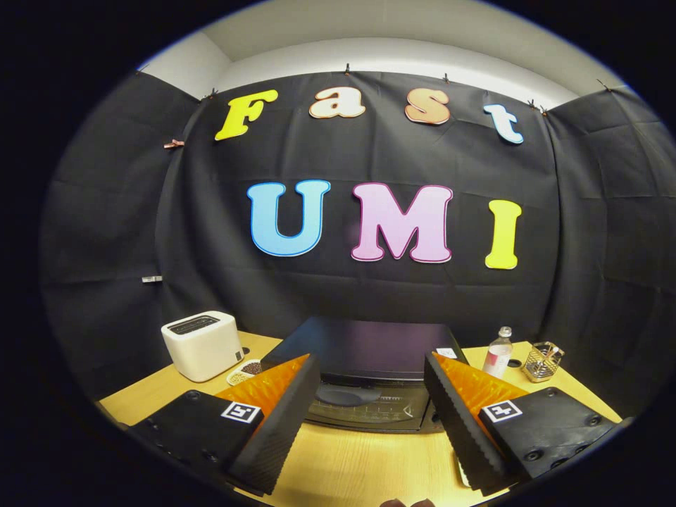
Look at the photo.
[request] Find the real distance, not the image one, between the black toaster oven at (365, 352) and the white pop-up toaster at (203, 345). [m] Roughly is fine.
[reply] 0.39 meters
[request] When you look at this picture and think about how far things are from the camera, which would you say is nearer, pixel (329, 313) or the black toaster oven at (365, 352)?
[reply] the black toaster oven at (365, 352)
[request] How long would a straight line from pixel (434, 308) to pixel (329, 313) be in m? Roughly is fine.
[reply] 0.38 meters
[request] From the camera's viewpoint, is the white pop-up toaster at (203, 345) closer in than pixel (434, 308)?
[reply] yep
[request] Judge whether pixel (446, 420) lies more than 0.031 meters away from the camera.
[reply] yep
